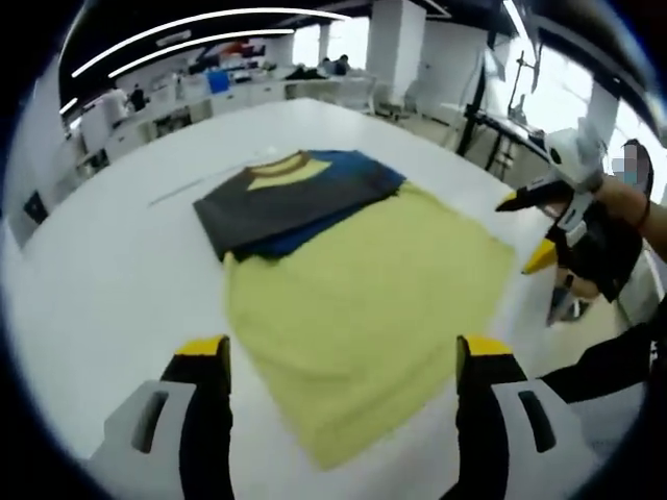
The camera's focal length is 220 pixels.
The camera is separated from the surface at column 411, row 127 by 319.0cm.
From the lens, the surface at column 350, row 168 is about 38.3cm away.
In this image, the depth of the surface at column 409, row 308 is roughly 20.4cm.
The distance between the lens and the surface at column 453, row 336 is 18.3cm.
